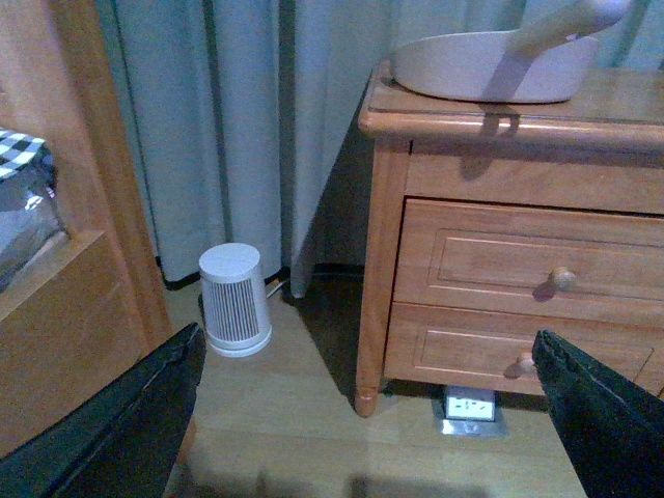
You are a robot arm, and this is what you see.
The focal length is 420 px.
**Question:** Where along the depth axis is the surface at column 579, row 391, counting from the camera?
**Answer:** ~84 millimetres

**Question:** Would you say the small white ribbed cylinder at pixel column 236, row 299 is behind the surface at column 104, row 176, depth-wise, from the camera's view? (Y/N)
Answer not visible if you can't see it.
**Answer:** Y

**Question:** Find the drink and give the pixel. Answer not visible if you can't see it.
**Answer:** not visible

**Question:** Where in the image can you see the floor socket? Answer not visible if you can't see it.
**Answer:** column 469, row 406

